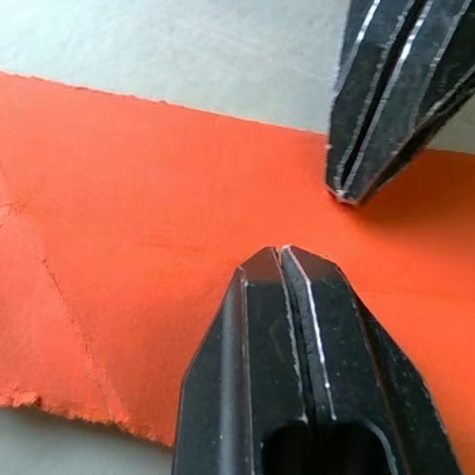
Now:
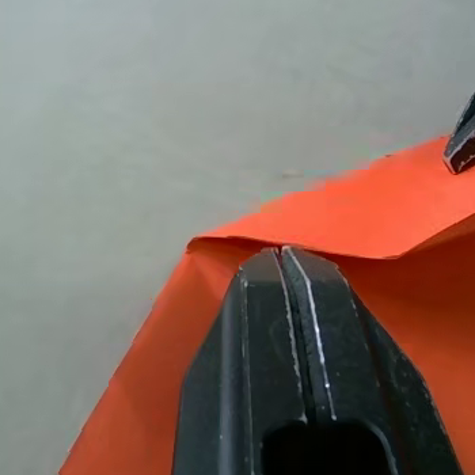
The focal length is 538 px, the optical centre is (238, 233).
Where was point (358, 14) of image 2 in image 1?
out of view
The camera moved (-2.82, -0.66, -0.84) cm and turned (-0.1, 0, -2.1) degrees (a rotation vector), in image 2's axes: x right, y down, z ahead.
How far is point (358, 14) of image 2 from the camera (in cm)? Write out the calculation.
In image 1: out of view, so can't triangulate
Depth by eye: about 15.8 cm
